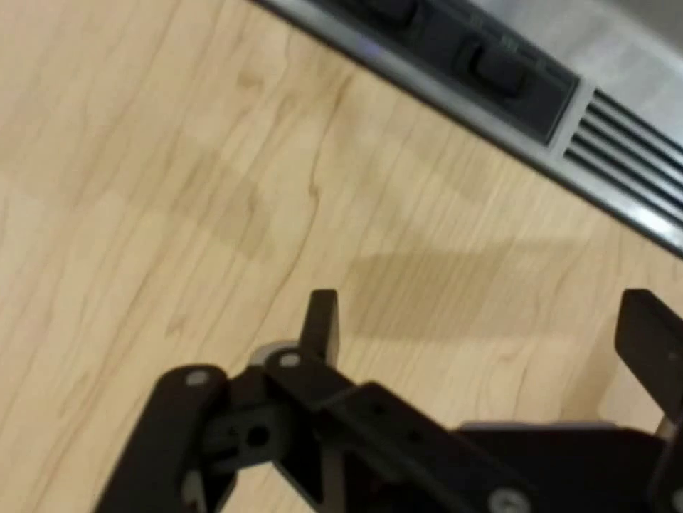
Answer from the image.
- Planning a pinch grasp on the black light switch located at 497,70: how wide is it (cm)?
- 2.1cm
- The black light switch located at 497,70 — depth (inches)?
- 7.3in
